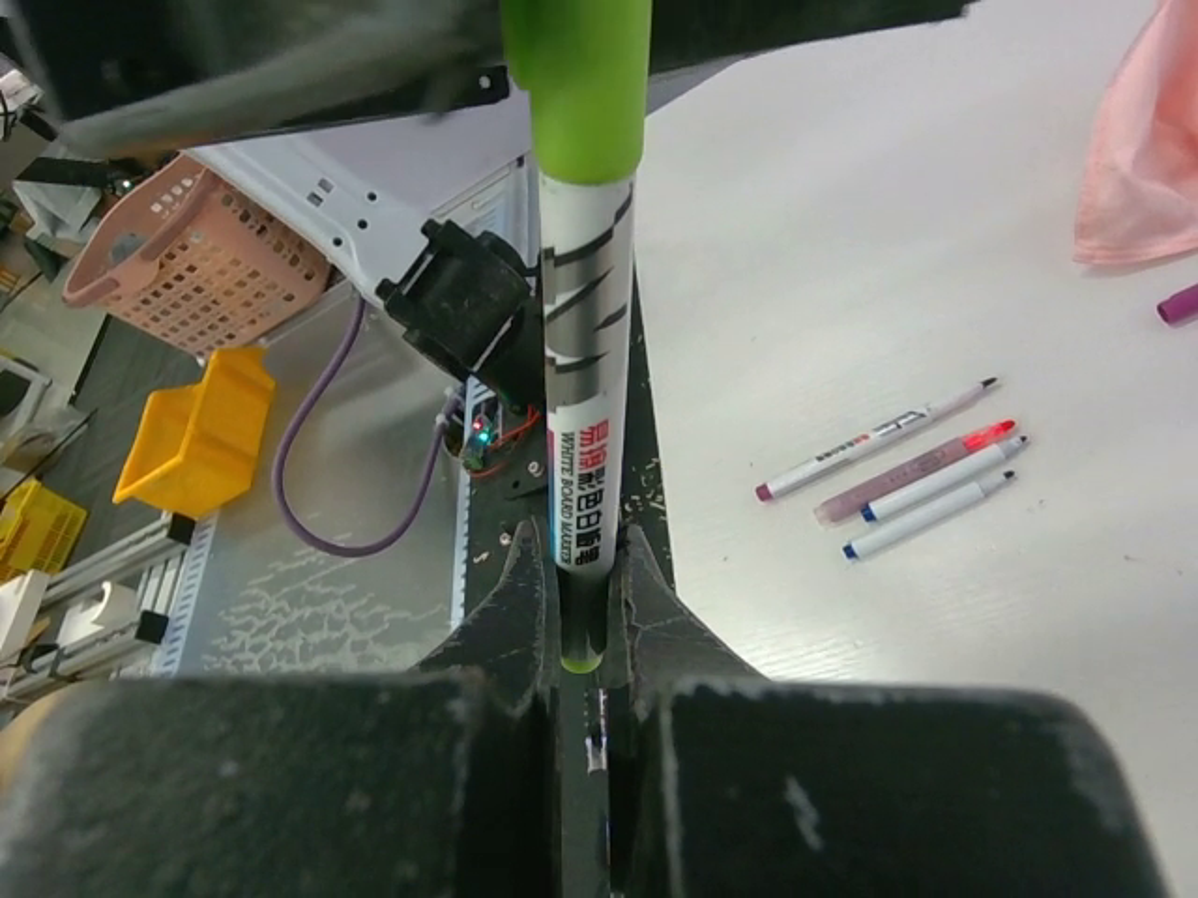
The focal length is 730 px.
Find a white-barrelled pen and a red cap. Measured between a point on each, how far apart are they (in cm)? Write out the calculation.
White-barrelled pen: pixel (983, 487), depth ≈ 35.2 cm
Red cap: pixel (976, 440), depth ≈ 36.0 cm
Gap across the image ≈ 2.3 cm
Depth gap = 36.0 − 35.2 = 0.8 cm
Total distance = √(gap across the image² + depth gap²) = √(2.3² + 0.8²) = 2.4 cm
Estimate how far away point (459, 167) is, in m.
0.759
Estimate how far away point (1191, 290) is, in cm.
33.5
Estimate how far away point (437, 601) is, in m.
0.519
